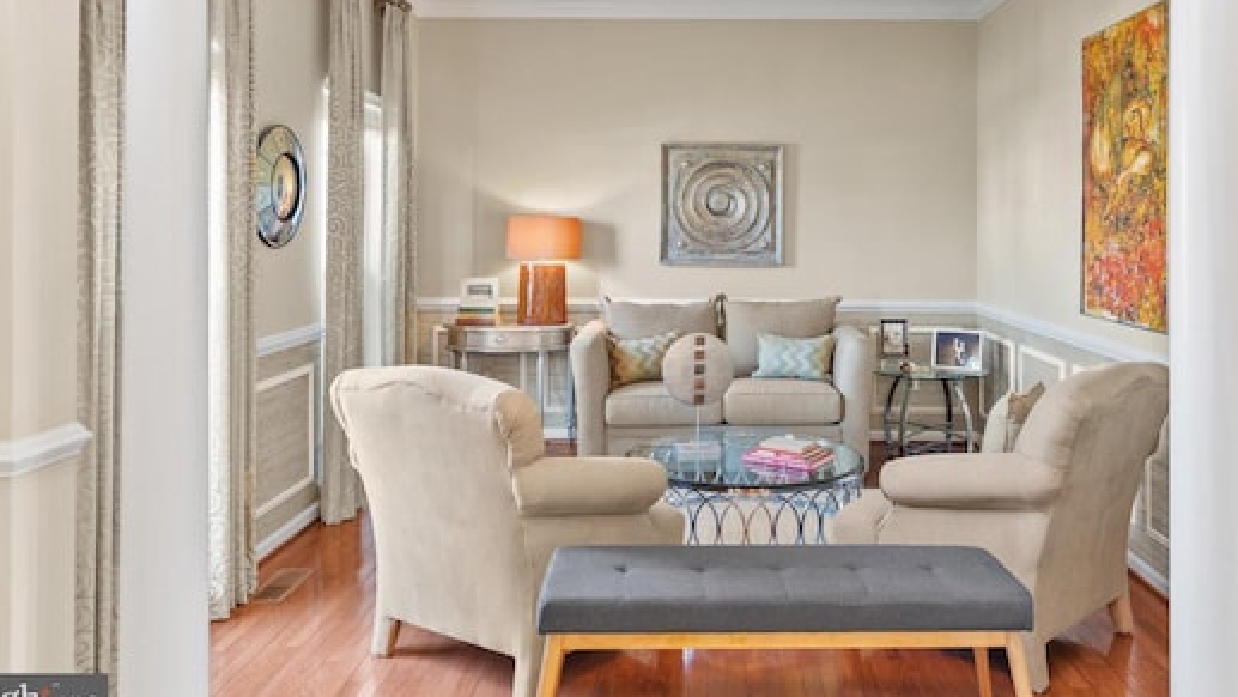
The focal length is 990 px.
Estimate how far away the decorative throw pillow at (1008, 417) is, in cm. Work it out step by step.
Endpoints: (1035, 382), (997, 451)
Physical size ≈ 27.1 cm
Apparent size = √((1035 − 997)² + (451 − 382)²) = 79 px
Depth = focal length × physical size / apparent size = 990 × 27.1 / 79 = 339.6 cm
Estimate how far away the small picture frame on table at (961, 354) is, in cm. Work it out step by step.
Endpoints: (931, 352), (984, 352)
Physical size ≈ 32.6 cm
Apparent size = 984 − 931 = 53 px
Depth = focal length × physical size / apparent size = 990 × 32.6 / 53 = 608.9 cm
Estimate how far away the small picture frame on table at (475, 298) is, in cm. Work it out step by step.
Endpoints: (477, 277), (477, 325)
Physical size ≈ 30.6 cm
Apparent size = 325 − 277 = 48 px
Depth = focal length × physical size / apparent size = 990 × 30.6 / 48 = 631.1 cm
